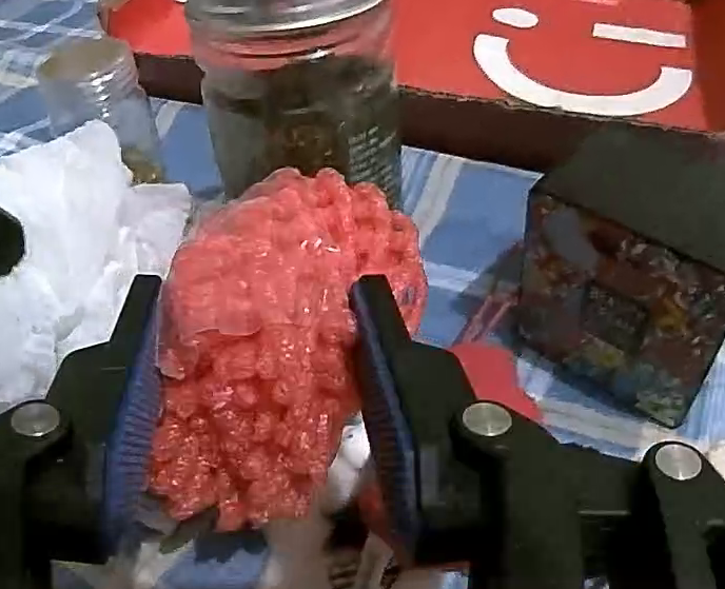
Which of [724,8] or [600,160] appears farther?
[724,8]

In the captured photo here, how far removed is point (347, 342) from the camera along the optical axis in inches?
4.39

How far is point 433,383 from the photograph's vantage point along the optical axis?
96 mm

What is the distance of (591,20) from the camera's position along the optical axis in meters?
0.398

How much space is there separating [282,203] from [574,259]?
3.63 inches

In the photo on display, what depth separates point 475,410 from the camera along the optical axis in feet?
0.288

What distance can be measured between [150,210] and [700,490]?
150 millimetres

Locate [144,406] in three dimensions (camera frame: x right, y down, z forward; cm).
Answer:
(-3.2, 1.8, 9.6)

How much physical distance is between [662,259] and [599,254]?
20mm

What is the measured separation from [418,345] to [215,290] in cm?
3.6

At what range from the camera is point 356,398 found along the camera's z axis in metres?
0.113

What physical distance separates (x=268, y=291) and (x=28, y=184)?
0.088 m

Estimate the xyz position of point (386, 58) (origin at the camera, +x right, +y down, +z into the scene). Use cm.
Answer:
(0.7, -6.3, 16.9)

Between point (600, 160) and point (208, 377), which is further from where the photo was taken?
point (600, 160)

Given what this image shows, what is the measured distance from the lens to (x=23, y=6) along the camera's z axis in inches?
20.25

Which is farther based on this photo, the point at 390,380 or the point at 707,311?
the point at 707,311

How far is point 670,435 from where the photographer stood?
186 millimetres

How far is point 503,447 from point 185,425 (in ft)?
0.189

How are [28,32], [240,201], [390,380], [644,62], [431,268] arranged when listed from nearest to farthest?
1. [390,380]
2. [240,201]
3. [431,268]
4. [644,62]
5. [28,32]

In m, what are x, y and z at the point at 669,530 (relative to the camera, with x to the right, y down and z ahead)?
(0.036, 0.029, 0.067)

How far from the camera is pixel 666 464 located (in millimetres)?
77

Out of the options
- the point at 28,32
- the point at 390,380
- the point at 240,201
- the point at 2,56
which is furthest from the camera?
the point at 28,32

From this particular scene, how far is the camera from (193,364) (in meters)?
0.108
